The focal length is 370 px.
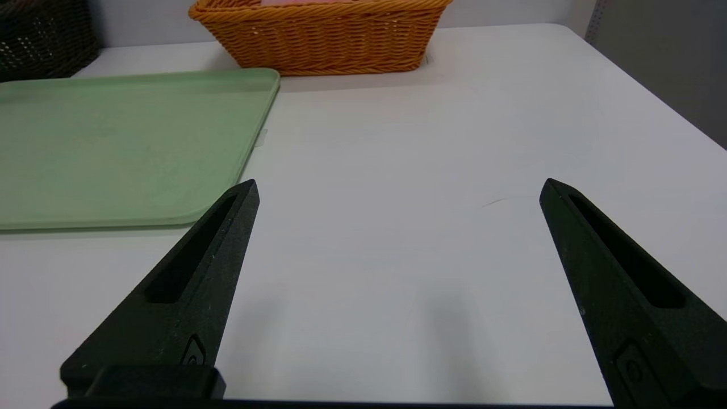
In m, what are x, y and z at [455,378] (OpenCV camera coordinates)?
(0.043, 0.082, 0.177)

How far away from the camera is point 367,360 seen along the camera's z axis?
186 millimetres

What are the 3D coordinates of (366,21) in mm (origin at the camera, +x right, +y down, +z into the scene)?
(0, -199, 394)

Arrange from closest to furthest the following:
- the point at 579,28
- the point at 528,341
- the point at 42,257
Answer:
the point at 528,341
the point at 42,257
the point at 579,28

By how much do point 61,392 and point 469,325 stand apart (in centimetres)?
21.0

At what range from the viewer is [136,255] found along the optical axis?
0.249 meters

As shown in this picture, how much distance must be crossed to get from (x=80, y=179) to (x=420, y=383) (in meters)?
0.326

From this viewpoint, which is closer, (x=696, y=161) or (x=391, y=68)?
(x=696, y=161)

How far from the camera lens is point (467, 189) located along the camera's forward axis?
28.2 cm

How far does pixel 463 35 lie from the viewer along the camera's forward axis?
0.546 metres

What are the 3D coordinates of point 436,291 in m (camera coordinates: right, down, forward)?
(0.041, 0.049, 0.215)

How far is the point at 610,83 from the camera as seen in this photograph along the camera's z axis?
404 millimetres

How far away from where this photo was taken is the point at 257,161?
0.326m

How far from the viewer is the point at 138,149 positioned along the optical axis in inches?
13.77

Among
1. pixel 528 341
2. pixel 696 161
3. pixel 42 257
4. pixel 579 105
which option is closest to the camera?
pixel 528 341

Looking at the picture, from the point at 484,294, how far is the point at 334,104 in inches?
10.59

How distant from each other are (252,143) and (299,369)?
22.3cm

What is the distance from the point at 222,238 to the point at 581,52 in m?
0.540

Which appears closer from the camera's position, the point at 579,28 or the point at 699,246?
the point at 699,246

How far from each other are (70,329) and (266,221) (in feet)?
0.419

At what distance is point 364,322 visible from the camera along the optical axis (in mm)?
202

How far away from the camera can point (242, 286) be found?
0.735 feet

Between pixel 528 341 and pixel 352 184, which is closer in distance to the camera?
pixel 528 341
